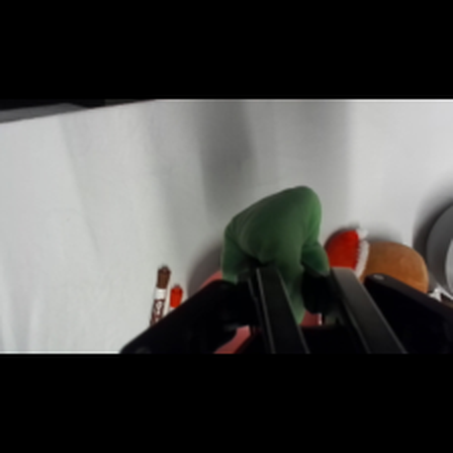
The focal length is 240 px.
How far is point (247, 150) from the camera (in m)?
0.329
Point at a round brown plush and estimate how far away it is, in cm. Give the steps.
Position in the image: (399, 261)
Endpoints: (368, 259), (427, 271)
Apparent span = √((427 − 368)² + (271 − 259)²) = 60 px
Real span ≈ 7.3 cm
Depth = focal length × real span ÷ apparent span = 240 × 7.3 ÷ 60 = 29.2 cm
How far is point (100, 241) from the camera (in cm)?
34.8
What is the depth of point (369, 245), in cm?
33.1
